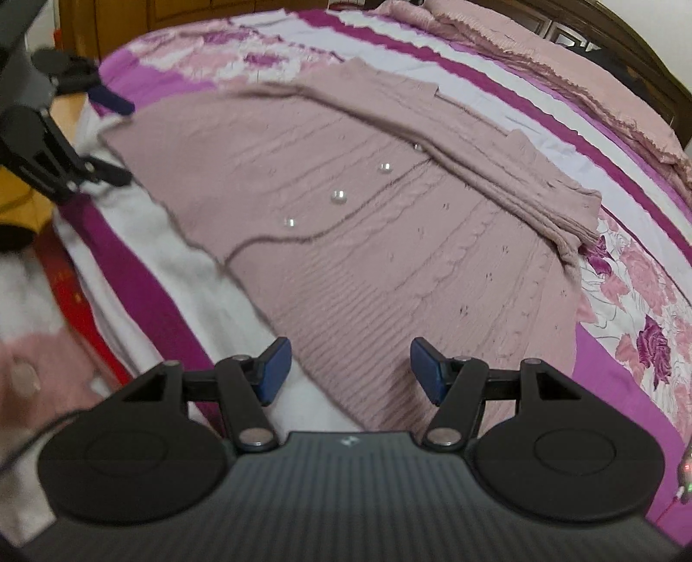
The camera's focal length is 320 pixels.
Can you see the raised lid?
no
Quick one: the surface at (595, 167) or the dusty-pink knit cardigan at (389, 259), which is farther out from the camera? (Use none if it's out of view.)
the surface at (595, 167)
